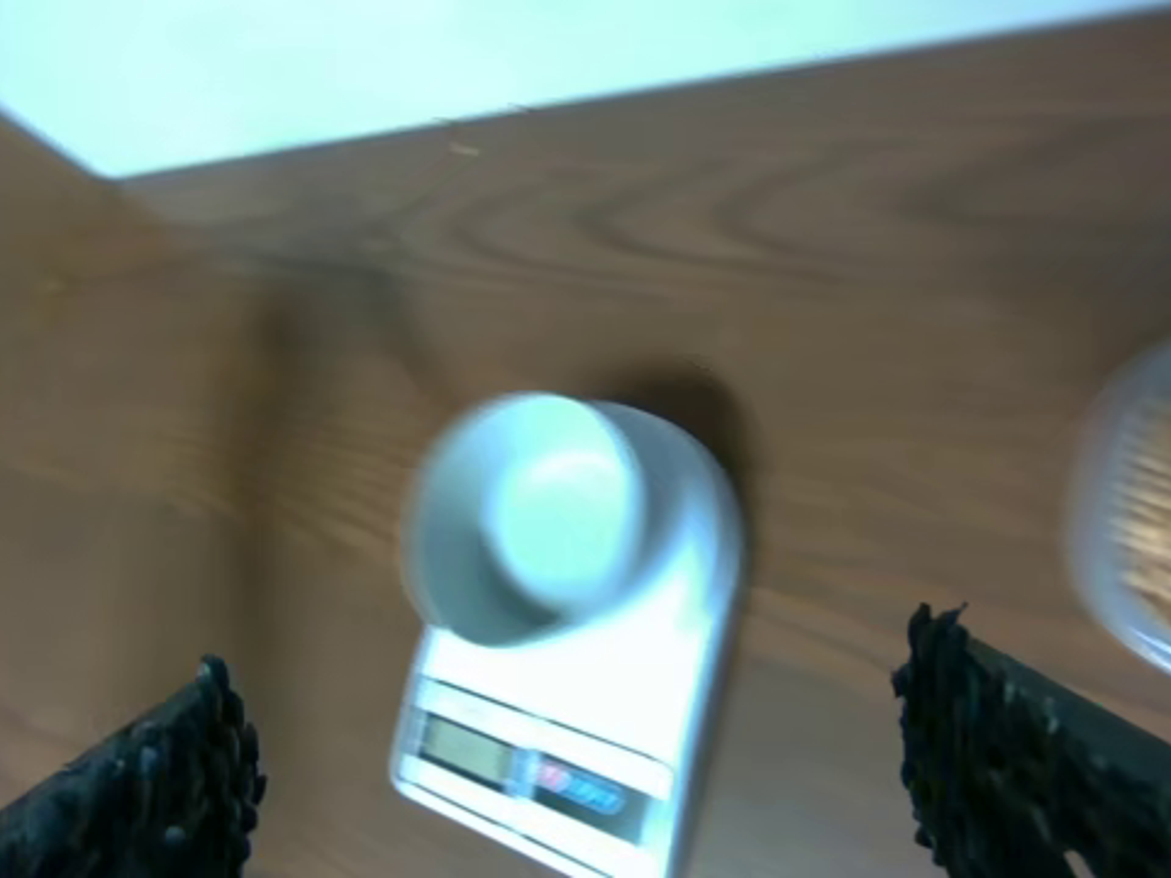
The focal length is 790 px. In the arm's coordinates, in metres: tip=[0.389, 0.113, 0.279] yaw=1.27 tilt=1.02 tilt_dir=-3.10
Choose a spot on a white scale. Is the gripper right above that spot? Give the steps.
White scale: pixel (547, 735)
Spot straight below the gripper: (891, 826)
Error right in the image: about -0.147 m
Error up in the image: about 0.041 m
Image right, in the arm's axes = (cos(yaw), sin(yaw)) = (cos(1.27), sin(1.27)) = (0.296, 0.955)
Image up, in the arm's axes = (-sin(yaw), cos(yaw)) = (-0.955, 0.296)
Move = error right * image right + error up * image up = -0.147 * (0.296, 0.955) + 0.041 * (-0.955, 0.296) = (-0.083, -0.128) m
Target = tip + move = (0.389, 0.113) + (-0.083, -0.128) = (0.306, -0.015) m
Length of the move = sqrt((-0.083)^2 + (-0.128)^2) = 0.153 m
Lined up (within 0.02 m)? 0.153 >= 0.02, so no
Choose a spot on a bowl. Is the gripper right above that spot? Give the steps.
Bowl: pixel (525, 513)
Spot straight below the gripper: (891, 826)
Error right in the image: about -0.145 m
Error up in the image: about 0.147 m
Image right, in the arm's axes = (cos(yaw), sin(yaw)) = (cos(1.27), sin(1.27)) = (0.296, 0.955)
Image up, in the arm's axes = (-sin(yaw), cos(yaw)) = (-0.955, 0.296)
Move = error right * image right + error up * image up = -0.145 * (0.296, 0.955) + 0.147 * (-0.955, 0.296) = (-0.183, -0.095) m
Target = tip + move = (0.389, 0.113) + (-0.183, -0.095) = (0.206, 0.018) m
Length of the move = sqrt((-0.183)^2 + (-0.095)^2) = 0.206 m
Lined up (within 0.02 m)? 0.206 >= 0.02, so no
